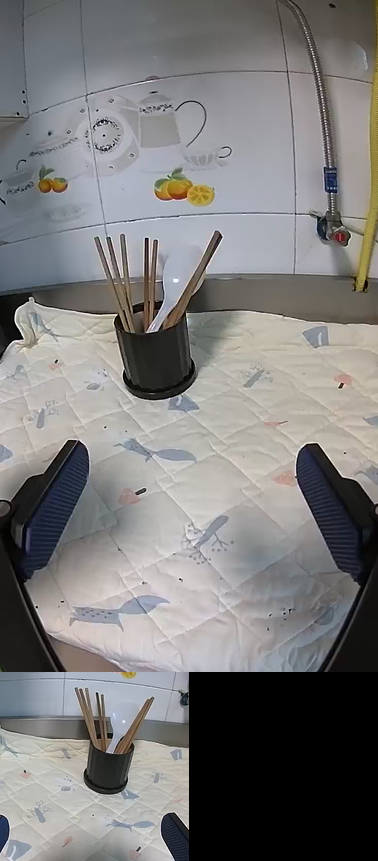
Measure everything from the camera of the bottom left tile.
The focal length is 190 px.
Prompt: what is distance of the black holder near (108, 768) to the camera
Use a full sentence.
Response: The camera sees the black holder near (108, 768) at a depth of 41.0 cm.

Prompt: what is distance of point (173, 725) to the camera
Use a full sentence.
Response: The camera sees point (173, 725) at a depth of 57.5 cm.

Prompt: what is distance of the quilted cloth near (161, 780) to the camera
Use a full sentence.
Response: The camera sees the quilted cloth near (161, 780) at a depth of 51.1 cm.

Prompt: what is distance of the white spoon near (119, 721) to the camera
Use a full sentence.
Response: The camera sees the white spoon near (119, 721) at a depth of 45.2 cm.

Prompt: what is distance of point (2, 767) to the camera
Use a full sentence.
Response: The camera sees point (2, 767) at a depth of 47.7 cm.

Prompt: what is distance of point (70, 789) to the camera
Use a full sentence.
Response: The camera sees point (70, 789) at a depth of 44.6 cm.

